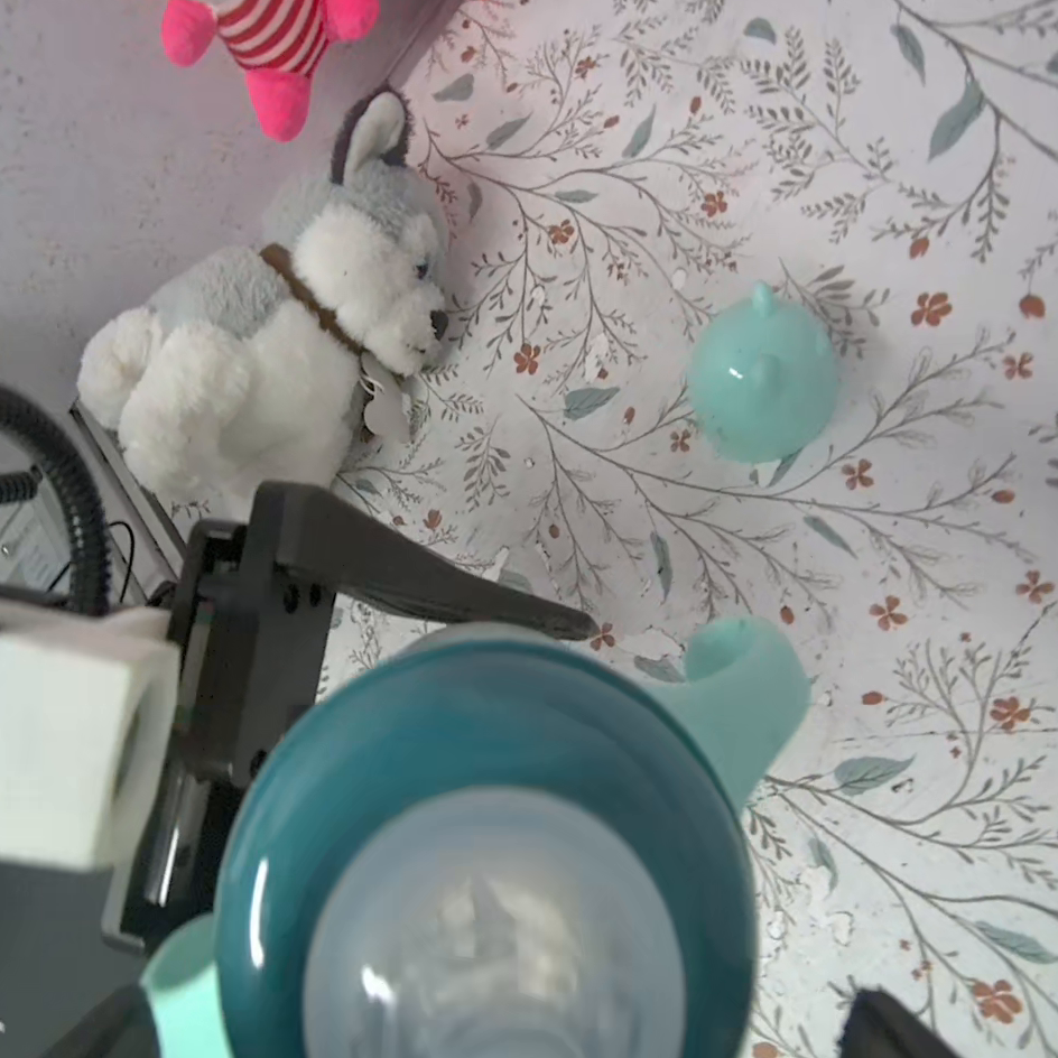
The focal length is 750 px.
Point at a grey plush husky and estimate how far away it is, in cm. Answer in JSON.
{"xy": [221, 374], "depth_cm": 40.1}
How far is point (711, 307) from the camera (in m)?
0.401
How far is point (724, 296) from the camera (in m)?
0.398
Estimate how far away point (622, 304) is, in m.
0.424
